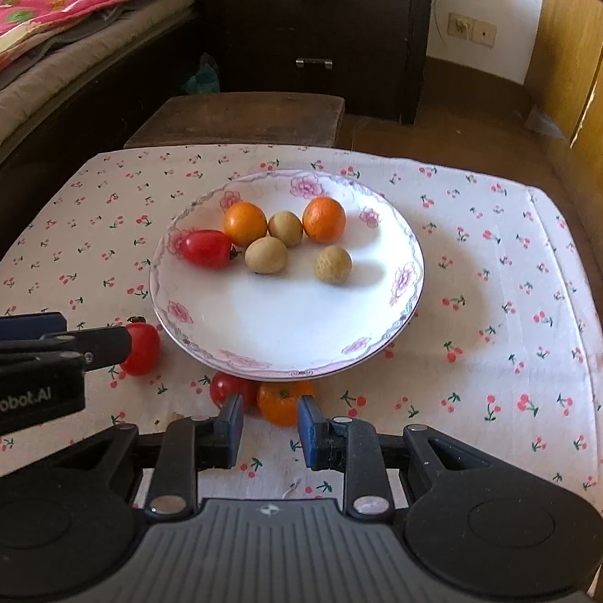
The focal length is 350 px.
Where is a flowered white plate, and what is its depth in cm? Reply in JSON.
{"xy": [287, 325], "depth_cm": 22.7}
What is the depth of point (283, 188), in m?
0.275
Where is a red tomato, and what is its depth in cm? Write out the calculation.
Location: (205, 247)
Edges: (204, 267), (210, 229)
Apparent size = √((210 − 204)² + (267 − 229)²) = 38 px
Actual size ≈ 2.7 cm
Distance from the camera = focal length × actual size ÷ apparent size = 350 × 2.7 ÷ 38 = 24.9 cm
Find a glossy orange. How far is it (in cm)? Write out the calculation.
Location: (246, 222)
Edges: (227, 234), (262, 211)
Apparent size = √((262 − 227)² + (234 − 211)²) = 42 px
Actual size ≈ 3.1 cm
Distance from the camera = focal length × actual size ÷ apparent size = 350 × 3.1 ÷ 42 = 25.8 cm
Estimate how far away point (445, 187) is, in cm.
29.0
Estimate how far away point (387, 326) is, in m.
0.194
